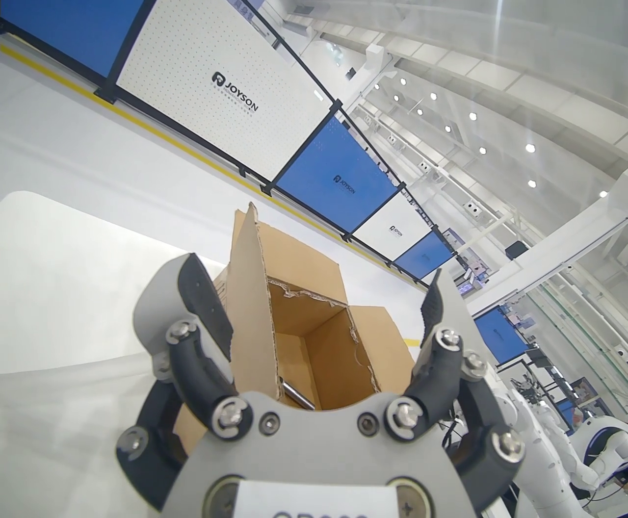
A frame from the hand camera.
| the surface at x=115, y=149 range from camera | 1.38 meters |
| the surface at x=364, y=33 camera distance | 8.20 meters |
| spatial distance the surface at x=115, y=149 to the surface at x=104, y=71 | 0.71 meters |
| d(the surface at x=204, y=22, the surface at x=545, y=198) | 9.29 meters |
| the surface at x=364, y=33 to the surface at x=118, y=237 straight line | 11.56 meters |
